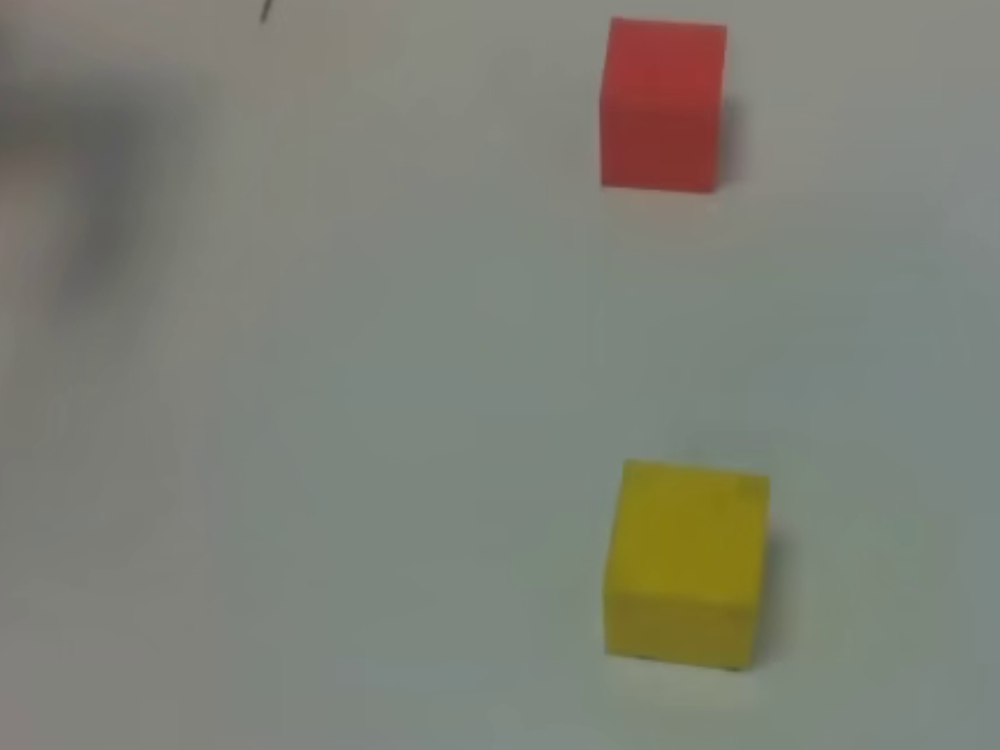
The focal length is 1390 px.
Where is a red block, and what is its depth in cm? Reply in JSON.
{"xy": [665, 100], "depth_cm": 46.5}
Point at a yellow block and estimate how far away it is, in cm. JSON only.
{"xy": [684, 565], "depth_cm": 36.1}
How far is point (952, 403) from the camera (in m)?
0.436
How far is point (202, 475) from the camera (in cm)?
42.6
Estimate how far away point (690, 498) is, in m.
0.373
